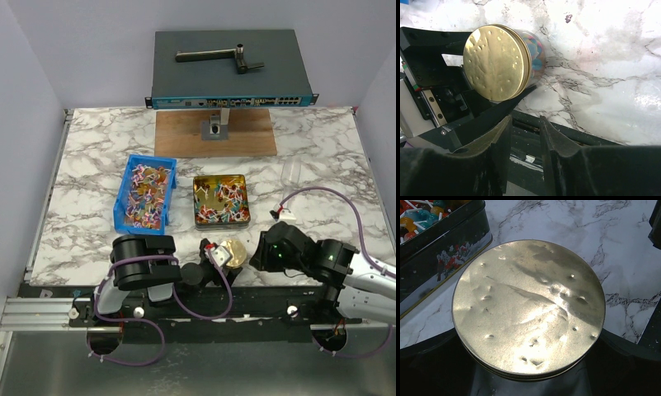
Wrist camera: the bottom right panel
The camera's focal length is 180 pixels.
Is the square tin at x=442, y=256 right of the gripper or left of it? Answer: Left.
how far do I still have to push forward to be even with the square tin at x=442, y=256
In centimetres, please. Answer: Approx. 4.7 cm.
Are my fingertips within 10 cm of the dented gold lid at x=527, y=305? Reply YES or NO. Answer: YES.
